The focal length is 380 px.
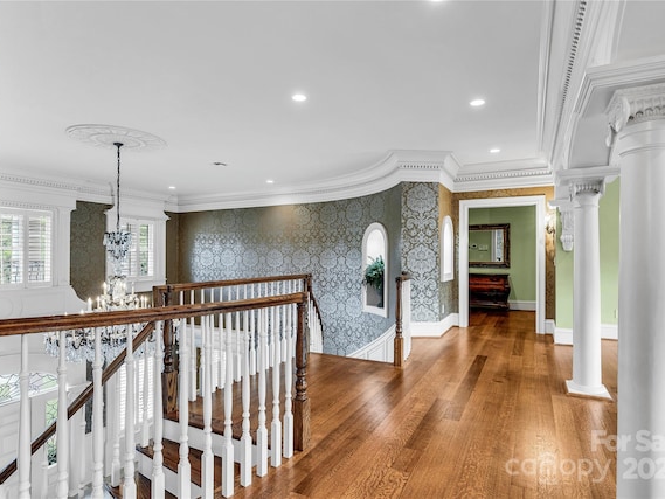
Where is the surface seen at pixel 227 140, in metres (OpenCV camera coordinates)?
(-1.31, -1.36, 4.72)

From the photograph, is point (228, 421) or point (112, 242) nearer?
point (228, 421)

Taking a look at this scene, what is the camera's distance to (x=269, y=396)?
3417 mm

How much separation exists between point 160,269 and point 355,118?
261 inches

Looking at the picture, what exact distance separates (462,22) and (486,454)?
275 centimetres

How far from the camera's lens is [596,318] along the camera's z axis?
136 inches

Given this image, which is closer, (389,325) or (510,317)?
(389,325)

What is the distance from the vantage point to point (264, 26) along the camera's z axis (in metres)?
2.36

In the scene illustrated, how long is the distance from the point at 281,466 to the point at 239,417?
2.78ft

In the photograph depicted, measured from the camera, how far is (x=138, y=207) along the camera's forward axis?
26.8ft

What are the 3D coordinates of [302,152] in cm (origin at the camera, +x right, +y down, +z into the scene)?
(-42, -135, 525)

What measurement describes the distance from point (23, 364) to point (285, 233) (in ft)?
21.4

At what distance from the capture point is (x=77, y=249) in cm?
704

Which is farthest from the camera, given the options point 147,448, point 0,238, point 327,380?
point 0,238

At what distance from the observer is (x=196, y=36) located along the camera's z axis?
2472 millimetres

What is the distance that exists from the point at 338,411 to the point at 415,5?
294 cm

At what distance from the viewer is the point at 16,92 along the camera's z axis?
3.29 metres

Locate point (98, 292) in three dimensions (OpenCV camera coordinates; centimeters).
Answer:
(-454, 84, 736)

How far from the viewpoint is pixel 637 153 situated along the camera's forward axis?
165 centimetres

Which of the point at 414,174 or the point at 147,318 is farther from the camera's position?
the point at 414,174

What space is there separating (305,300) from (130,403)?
1.16 m

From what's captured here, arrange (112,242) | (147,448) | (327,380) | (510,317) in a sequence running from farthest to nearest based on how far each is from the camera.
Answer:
(510,317) > (112,242) > (327,380) > (147,448)

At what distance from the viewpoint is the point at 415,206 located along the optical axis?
5.54 meters
